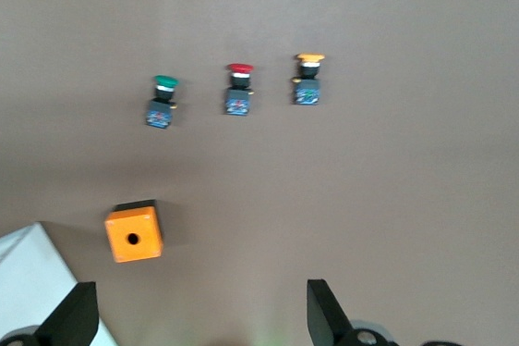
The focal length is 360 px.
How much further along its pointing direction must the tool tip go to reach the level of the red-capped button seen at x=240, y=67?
around 40.0 centimeters
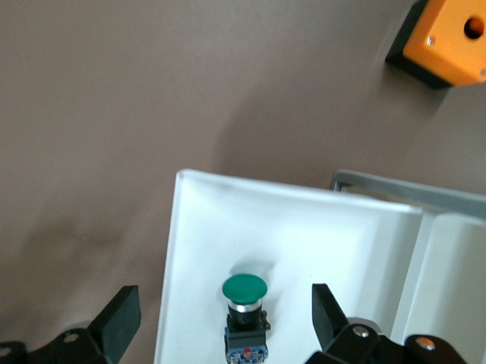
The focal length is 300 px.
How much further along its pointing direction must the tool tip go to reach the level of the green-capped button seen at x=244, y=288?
around 9.1 centimeters
